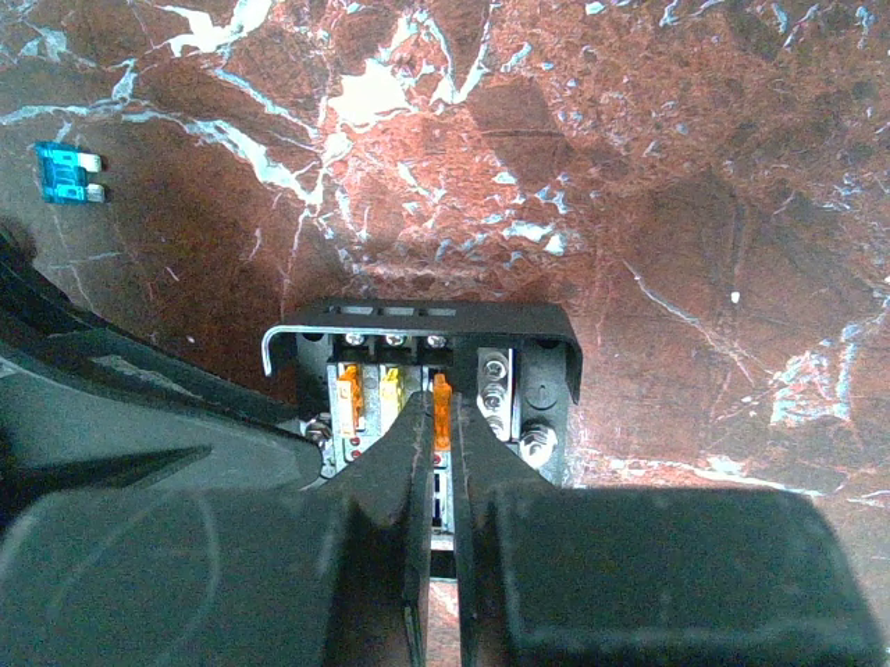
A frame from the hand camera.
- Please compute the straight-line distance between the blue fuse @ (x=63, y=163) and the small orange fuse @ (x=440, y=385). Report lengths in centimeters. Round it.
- 14 cm.
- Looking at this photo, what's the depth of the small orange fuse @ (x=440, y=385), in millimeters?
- 149 mm.
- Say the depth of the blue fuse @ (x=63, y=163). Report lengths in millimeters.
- 169 mm.
